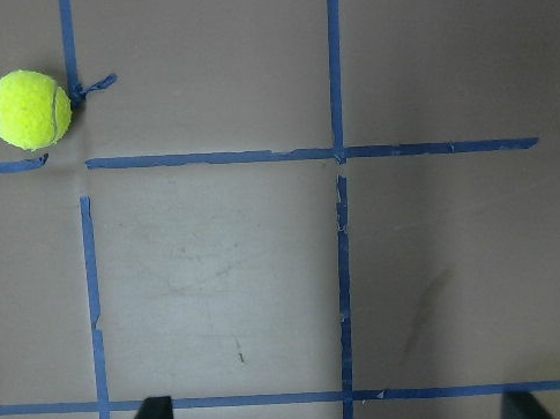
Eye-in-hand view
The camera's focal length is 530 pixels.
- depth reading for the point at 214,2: 48 cm
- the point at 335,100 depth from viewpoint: 49 cm
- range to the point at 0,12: 49 cm
